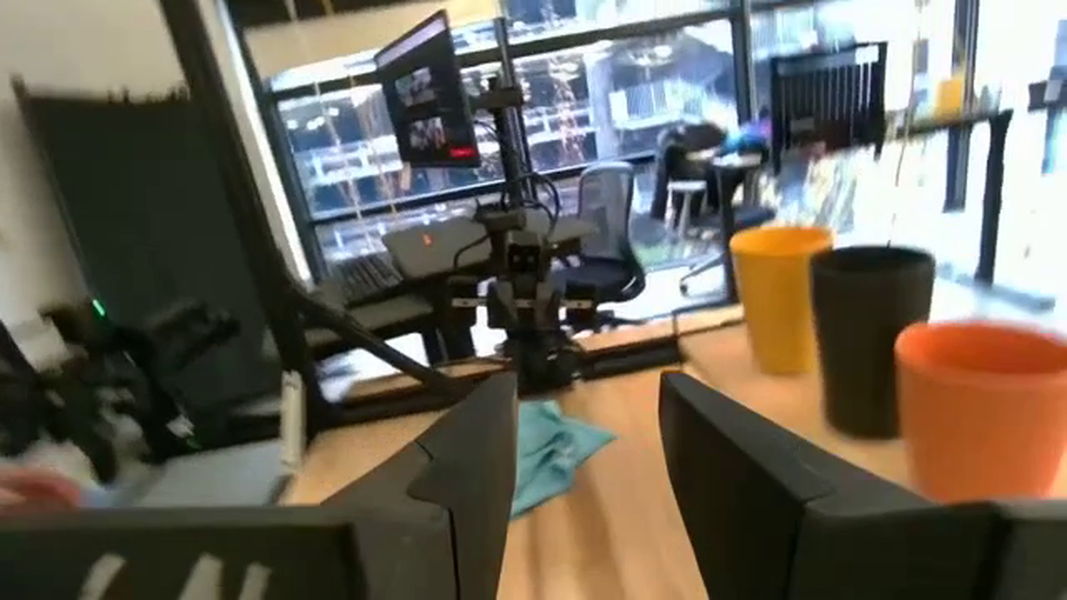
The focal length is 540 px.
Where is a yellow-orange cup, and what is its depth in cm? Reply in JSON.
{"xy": [772, 297], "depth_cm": 46.2}
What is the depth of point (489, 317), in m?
0.68
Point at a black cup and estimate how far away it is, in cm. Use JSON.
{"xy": [872, 280], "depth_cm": 34.5}
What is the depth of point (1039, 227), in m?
3.33
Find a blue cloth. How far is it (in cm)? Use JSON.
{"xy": [561, 440], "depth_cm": 69.5}
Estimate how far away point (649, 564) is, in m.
0.51
